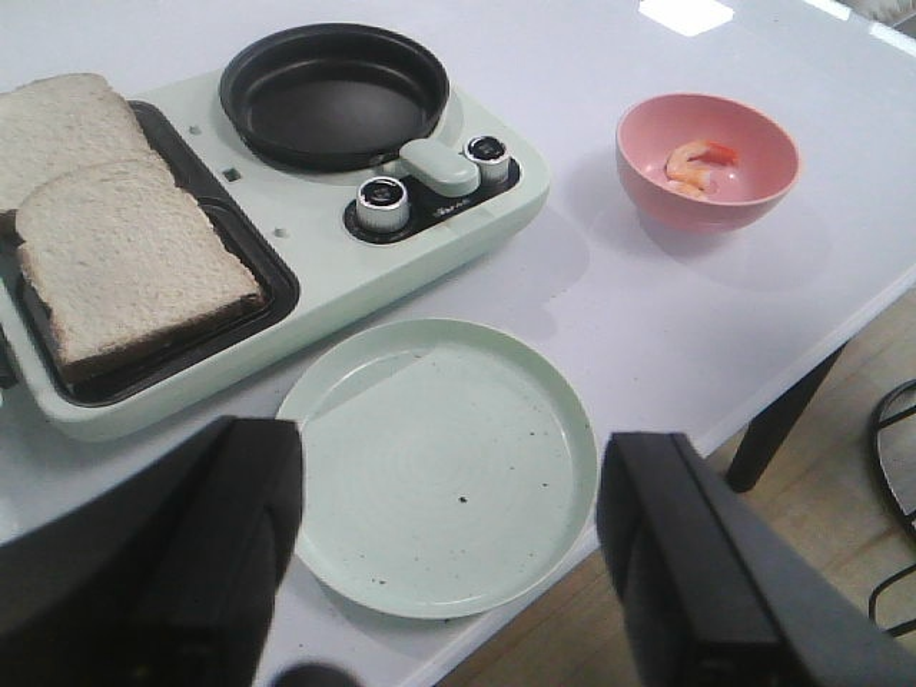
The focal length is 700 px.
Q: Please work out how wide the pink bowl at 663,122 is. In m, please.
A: Approx. 0.133 metres.
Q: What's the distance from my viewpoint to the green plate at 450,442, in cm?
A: Approx. 41.4 centimetres.
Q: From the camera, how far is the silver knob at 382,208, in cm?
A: Approx. 43.2 centimetres.
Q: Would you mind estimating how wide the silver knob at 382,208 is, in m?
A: Approx. 0.032 metres.
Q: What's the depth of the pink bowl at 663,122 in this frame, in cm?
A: Approx. 56.7 centimetres.
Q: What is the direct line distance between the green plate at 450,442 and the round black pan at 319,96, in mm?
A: Approx. 296 millimetres.
